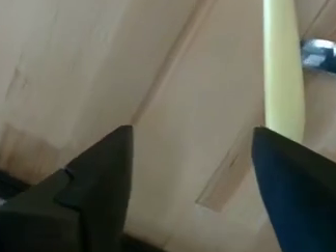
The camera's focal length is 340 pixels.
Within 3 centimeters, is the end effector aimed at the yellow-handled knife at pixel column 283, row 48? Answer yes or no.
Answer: No.
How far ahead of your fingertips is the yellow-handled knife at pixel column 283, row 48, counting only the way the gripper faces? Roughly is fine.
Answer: Around 7 centimeters.
